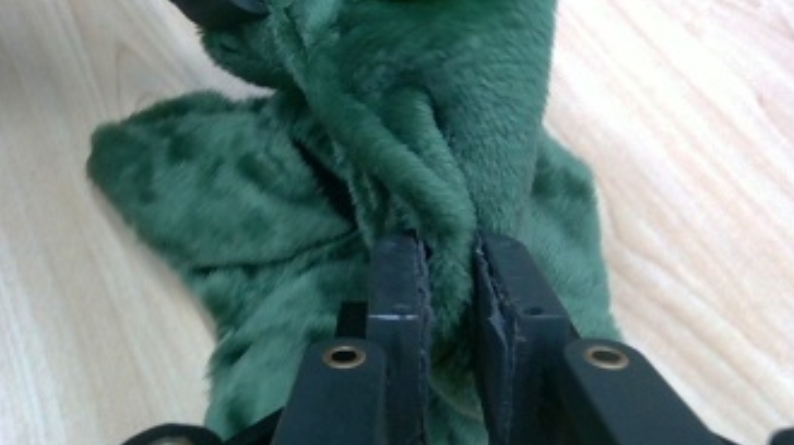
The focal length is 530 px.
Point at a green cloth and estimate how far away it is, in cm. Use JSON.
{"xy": [395, 128], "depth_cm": 10.9}
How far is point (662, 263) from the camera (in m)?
0.19
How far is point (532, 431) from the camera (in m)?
0.08
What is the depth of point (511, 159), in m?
0.12
